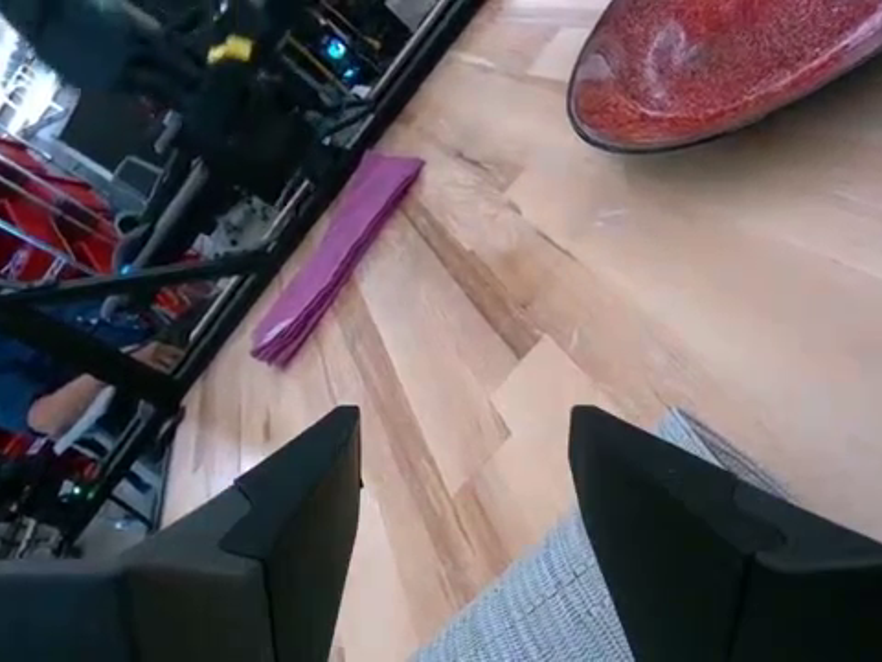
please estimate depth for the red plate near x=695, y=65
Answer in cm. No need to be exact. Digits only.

30

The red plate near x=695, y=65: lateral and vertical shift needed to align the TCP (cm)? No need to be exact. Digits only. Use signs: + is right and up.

(13, 8)

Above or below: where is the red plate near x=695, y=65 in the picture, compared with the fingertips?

above

